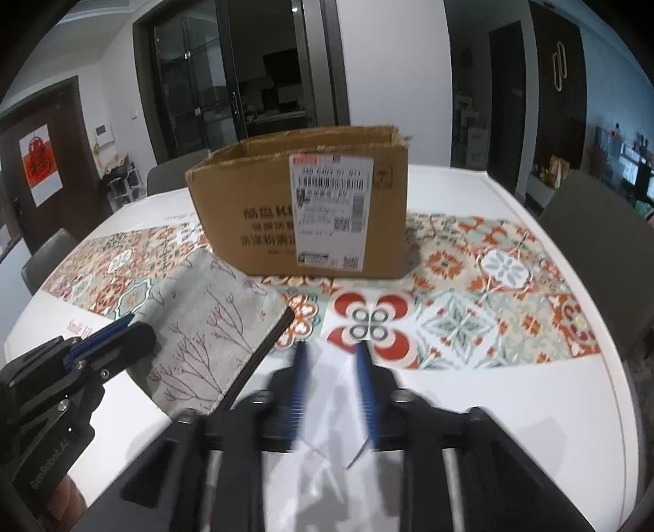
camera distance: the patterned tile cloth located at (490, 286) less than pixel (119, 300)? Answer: Yes
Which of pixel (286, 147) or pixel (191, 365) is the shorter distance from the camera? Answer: pixel (191, 365)
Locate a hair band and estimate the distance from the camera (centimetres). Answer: Not in the image
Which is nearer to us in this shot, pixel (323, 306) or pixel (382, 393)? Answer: pixel (382, 393)
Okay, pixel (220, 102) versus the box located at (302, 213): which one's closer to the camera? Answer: box located at (302, 213)
